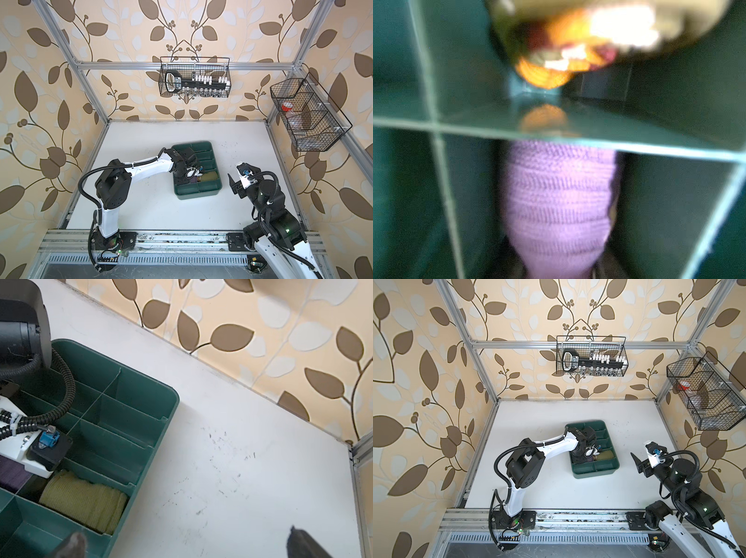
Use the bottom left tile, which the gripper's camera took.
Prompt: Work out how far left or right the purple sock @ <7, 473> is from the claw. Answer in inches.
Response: About 7.9 inches left.

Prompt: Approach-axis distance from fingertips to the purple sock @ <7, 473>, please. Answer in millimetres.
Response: About 158 millimetres along the axis.

